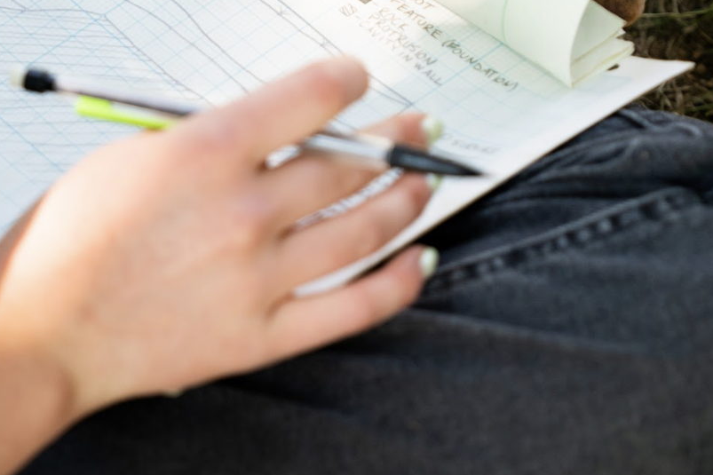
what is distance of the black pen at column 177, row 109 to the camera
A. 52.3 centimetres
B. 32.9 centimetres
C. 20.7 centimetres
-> A. 52.3 centimetres
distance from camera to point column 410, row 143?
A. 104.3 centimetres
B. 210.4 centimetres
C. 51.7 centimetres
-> C. 51.7 centimetres
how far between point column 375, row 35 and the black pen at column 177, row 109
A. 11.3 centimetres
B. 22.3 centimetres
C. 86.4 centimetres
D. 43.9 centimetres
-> A. 11.3 centimetres
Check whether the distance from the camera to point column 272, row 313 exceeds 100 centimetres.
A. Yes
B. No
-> B. No
